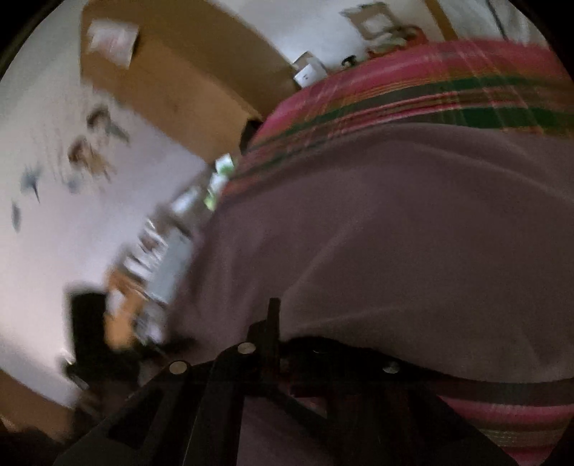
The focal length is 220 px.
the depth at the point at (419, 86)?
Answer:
0.179 m
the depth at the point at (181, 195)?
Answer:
1.524 m
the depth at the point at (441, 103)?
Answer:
0.148 m
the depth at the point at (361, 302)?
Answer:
0.123 m
